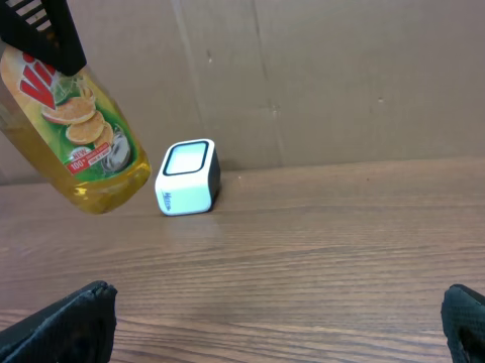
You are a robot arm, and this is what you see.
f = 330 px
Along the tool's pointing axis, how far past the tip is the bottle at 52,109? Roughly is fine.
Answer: 11 cm
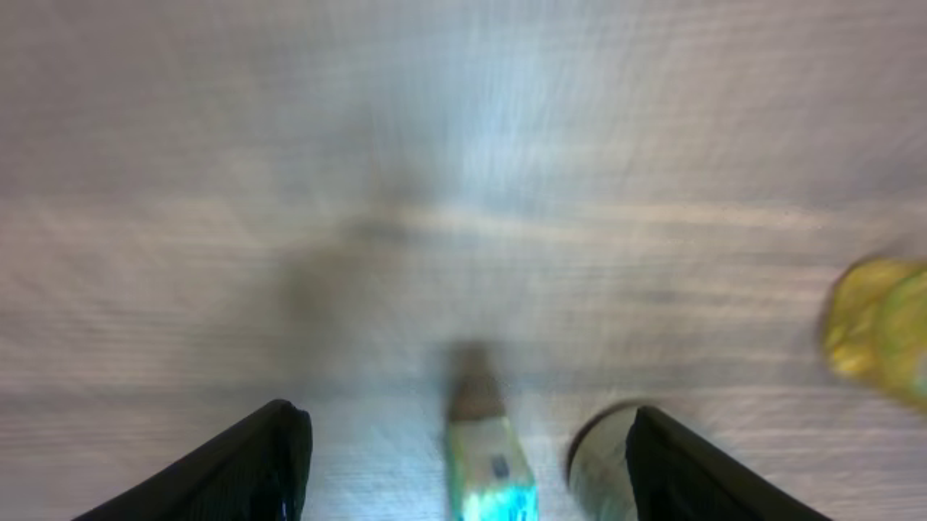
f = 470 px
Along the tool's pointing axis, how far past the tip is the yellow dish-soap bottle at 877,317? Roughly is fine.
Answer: 10 cm
